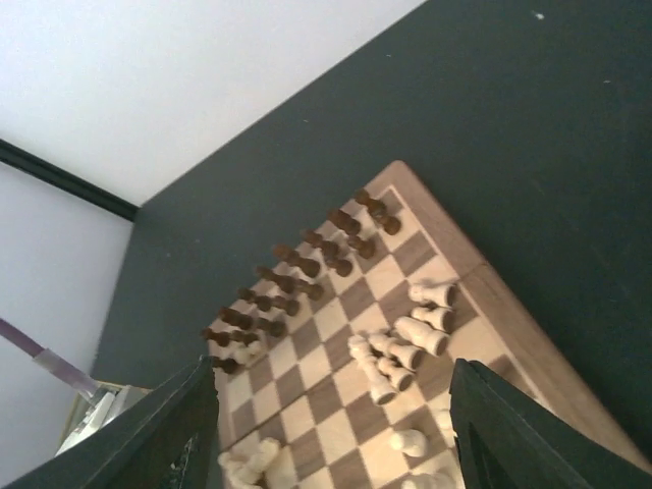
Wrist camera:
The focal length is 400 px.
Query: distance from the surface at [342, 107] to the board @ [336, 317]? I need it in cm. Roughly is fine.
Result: 30
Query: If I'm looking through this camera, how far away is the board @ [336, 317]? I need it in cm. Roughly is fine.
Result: 34
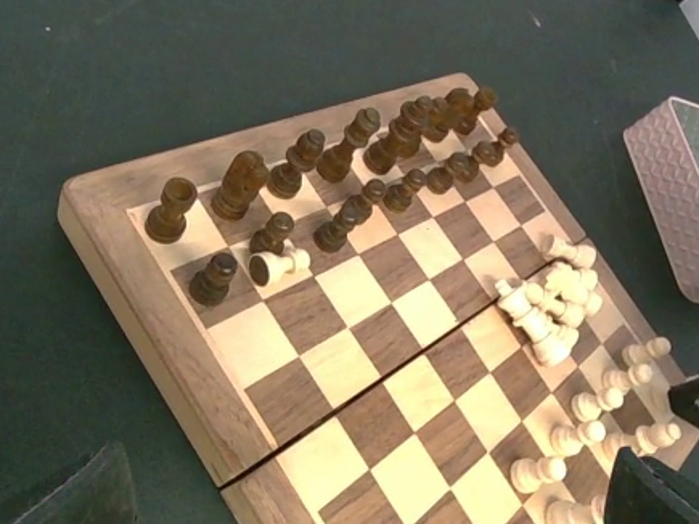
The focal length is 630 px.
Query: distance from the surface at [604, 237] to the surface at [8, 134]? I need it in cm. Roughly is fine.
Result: 40
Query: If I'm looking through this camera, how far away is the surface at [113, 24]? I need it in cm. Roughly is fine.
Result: 35
